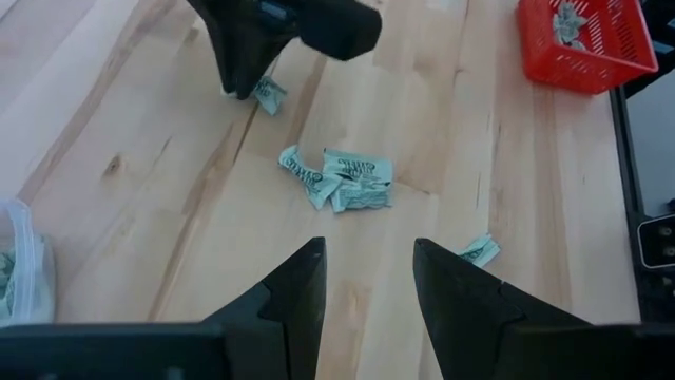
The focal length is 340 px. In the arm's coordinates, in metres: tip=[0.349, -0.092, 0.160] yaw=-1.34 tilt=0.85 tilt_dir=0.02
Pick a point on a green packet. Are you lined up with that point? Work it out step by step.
Green packet: at (322, 183)
Where the gripper would land if lowered straight down: (306, 315)
Error right in the picture ≈ 0.005 m
Error up in the picture ≈ 0.097 m
Picture right, in the arm's axes = (cos(yaw), sin(yaw)) = (cos(-1.34), sin(-1.34)) = (0.229, -0.973)
Picture up, in the arm's axes = (-sin(yaw), cos(yaw)) = (0.973, 0.229)
Move = error right × picture right + error up × picture up = 0.005 × (0.229, -0.973) + 0.097 × (0.973, 0.229) = (0.096, 0.017) m
Target = tip + move = (0.349, -0.092) + (0.096, 0.017) = (0.445, -0.075) m
Length of the move = √(0.096² + 0.017²) = 0.097 m
Lined up (within 0.02 m)? 0.097 ≥ 0.02, so no
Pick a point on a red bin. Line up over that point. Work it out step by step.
Red bin: at (592, 70)
Where the gripper would land if lowered straight down: (306, 315)
Error right in the picture ≈ 0.271 m
Error up in the picture ≈ 0.235 m
Picture right, in the arm's axes = (cos(yaw), sin(yaw)) = (cos(-1.34), sin(-1.34)) = (0.229, -0.973)
Picture up, in the arm's axes = (-sin(yaw), cos(yaw)) = (0.973, 0.229)
Move = error right × picture right + error up × picture up = 0.271 × (0.229, -0.973) + 0.235 × (0.973, 0.229) = (0.291, -0.210) m
Target = tip + move = (0.349, -0.092) + (0.291, -0.210) = (0.640, -0.302) m
Length of the move = √(0.291² + (-0.210)²) = 0.359 m
Lined up before the move (within 0.02 m)? 0.359 ≥ 0.02, so no
